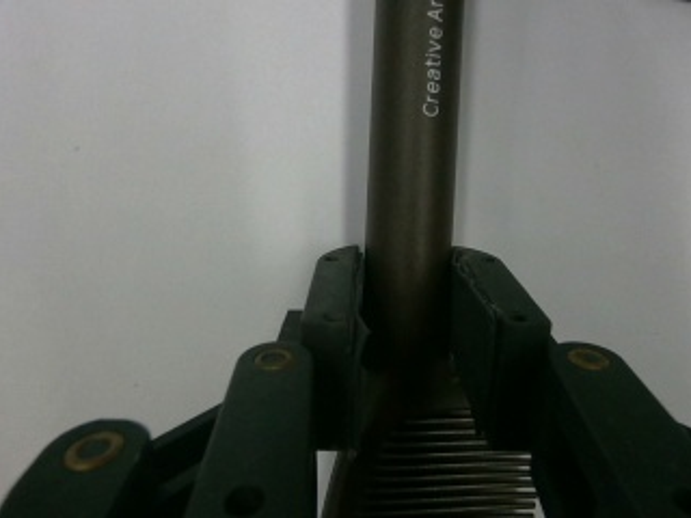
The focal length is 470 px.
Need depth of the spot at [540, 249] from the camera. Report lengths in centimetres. Approx. 11.0 centimetres
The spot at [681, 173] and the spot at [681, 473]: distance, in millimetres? Approx. 91 millimetres
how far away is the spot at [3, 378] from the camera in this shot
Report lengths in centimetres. Approx. 10.9 centimetres
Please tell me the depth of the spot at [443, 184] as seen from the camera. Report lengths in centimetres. Approx. 8.1 centimetres
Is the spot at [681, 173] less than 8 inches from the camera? Yes
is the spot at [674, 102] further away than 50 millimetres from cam Yes
